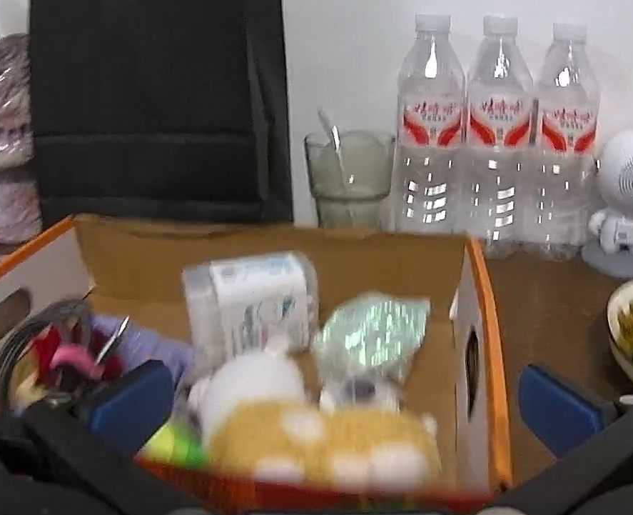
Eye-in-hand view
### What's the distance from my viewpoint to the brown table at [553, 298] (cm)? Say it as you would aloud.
Forty-two centimetres

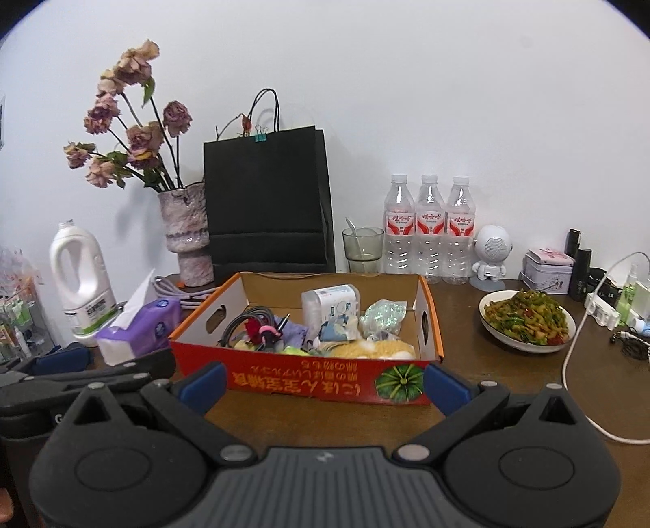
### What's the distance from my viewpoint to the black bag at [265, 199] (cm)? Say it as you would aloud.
Fifty-six centimetres

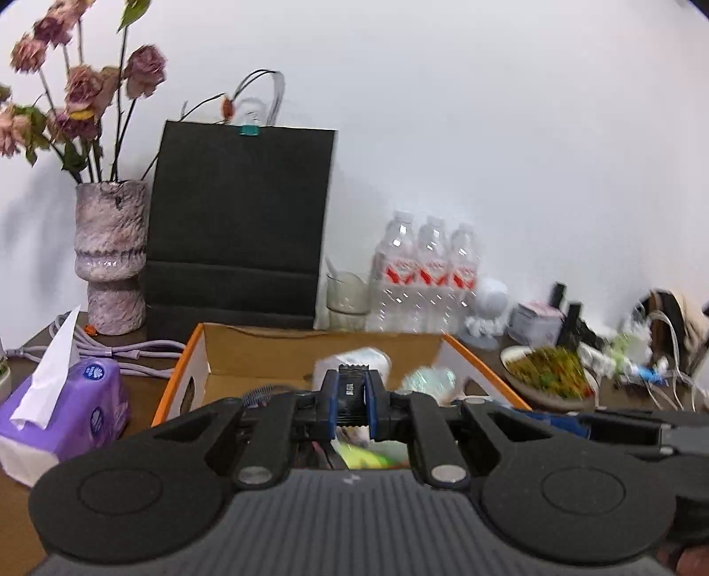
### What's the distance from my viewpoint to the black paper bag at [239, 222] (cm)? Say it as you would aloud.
Forty-two centimetres

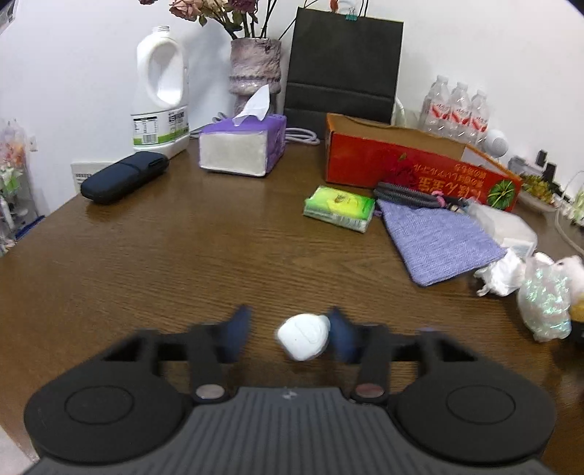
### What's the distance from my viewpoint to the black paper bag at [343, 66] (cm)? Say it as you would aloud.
Fifty-two centimetres

